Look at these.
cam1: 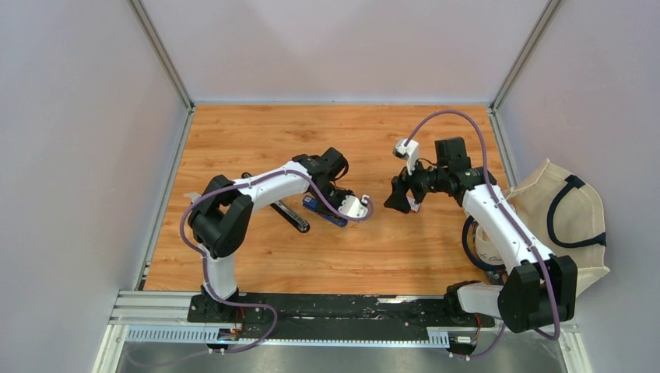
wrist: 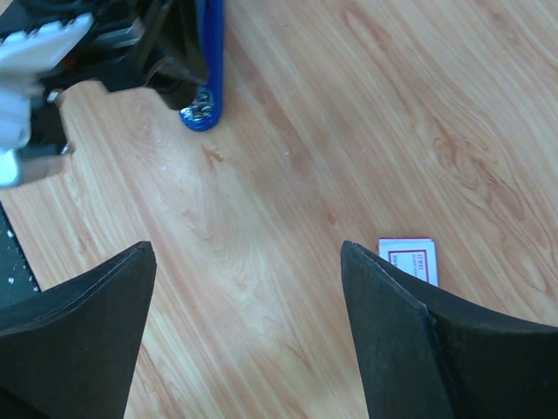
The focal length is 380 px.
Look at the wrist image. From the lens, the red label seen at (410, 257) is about 278 mm away.
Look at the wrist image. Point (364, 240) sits 295 mm from the camera.
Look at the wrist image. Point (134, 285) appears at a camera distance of 120 mm.
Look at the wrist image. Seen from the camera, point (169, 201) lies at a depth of 316 mm.
